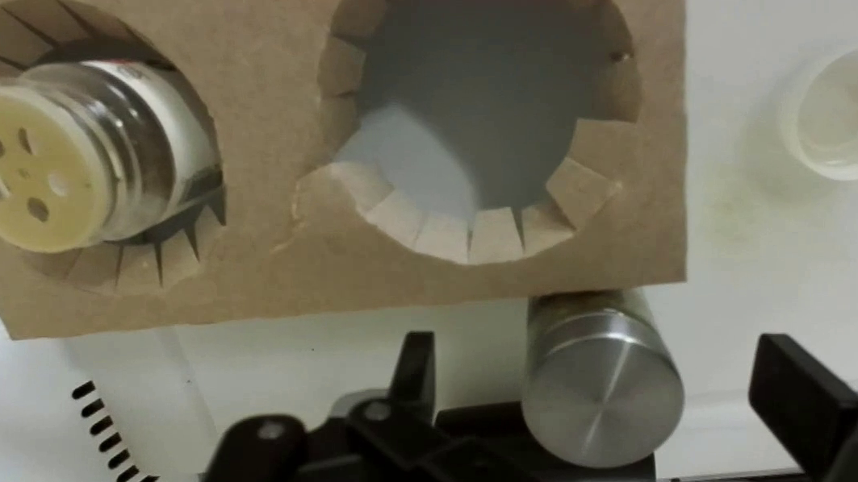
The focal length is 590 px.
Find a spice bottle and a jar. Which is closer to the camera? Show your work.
Spice bottle: pixel (604, 394), depth ~ 16.3 cm
Jar: pixel (31, 170), depth ~ 13.7 cm
Comparison: 13.7 < 16.3
Closer: jar
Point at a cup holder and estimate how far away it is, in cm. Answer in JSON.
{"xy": [269, 161], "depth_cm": 16.1}
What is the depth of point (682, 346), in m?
0.259
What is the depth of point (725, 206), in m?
0.231
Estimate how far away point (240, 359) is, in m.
0.281
